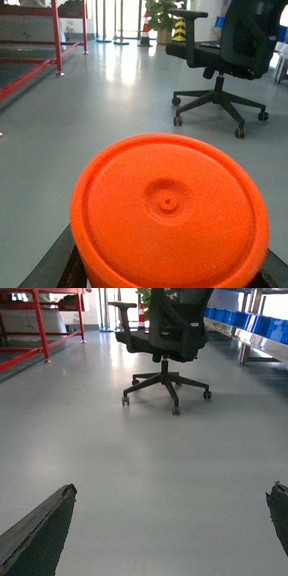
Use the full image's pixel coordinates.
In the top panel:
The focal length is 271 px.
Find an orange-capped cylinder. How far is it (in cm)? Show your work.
Location: (169, 216)
Opposite edges: (70, 224), (268, 224)
Apparent size = 268 - 70 = 198 px
Actual size ≈ 4.7 cm
Distance from the camera = focal length * actual size / apparent size = 271 * 4.7 / 198 = 6.4 cm
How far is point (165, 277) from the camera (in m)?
0.060
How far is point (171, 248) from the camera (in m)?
0.062
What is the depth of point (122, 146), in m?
0.071
